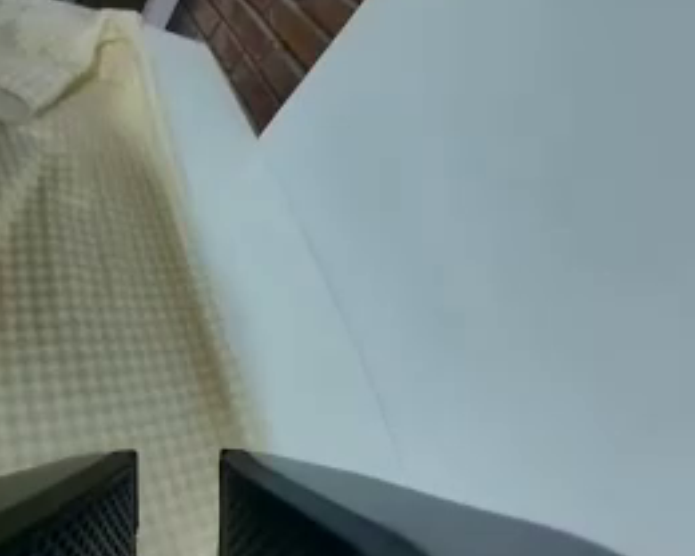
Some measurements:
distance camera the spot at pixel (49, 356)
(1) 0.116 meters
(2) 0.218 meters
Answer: 1
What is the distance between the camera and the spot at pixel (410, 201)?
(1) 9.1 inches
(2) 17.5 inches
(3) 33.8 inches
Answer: 1
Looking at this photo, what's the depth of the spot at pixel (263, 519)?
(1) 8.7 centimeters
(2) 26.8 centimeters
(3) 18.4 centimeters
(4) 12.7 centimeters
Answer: 1
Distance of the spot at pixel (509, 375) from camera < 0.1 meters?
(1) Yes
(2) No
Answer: 2
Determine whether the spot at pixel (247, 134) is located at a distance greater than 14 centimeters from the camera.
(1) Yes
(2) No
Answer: 1
